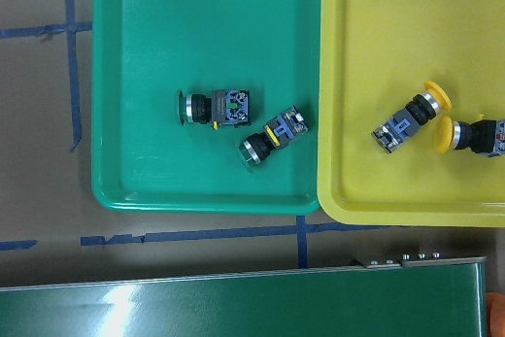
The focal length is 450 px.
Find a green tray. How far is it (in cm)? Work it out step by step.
Position in the image: (165, 41)
Edges: (93, 99), (316, 101)
Size in pixels = sqrt((316 - 93)^2 + (101 - 99)^2) = 223 px
Actual size: about 23.8 cm
Depth = focal length * actual size / size in pixels = 450 * 23.8 / 223 = 48.0 cm
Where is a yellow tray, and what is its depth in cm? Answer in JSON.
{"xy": [501, 48], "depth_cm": 48.1}
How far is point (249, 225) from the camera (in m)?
0.503
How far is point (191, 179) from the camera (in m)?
0.501
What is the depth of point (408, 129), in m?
0.454
